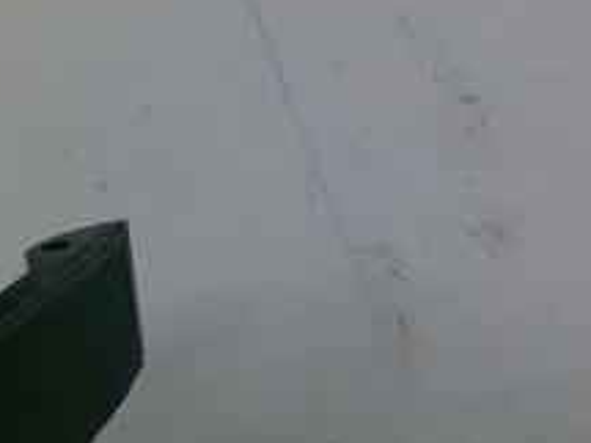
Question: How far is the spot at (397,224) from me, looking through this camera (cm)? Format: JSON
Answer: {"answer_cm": 17.3}

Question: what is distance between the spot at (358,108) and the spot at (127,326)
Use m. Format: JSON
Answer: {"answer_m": 0.124}

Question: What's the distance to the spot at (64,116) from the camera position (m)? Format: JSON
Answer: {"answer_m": 0.190}

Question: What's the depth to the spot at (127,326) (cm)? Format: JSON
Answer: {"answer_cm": 9.7}

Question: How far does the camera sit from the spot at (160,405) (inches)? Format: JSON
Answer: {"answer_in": 5.6}

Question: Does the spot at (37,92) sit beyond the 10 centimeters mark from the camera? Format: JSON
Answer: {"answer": true}

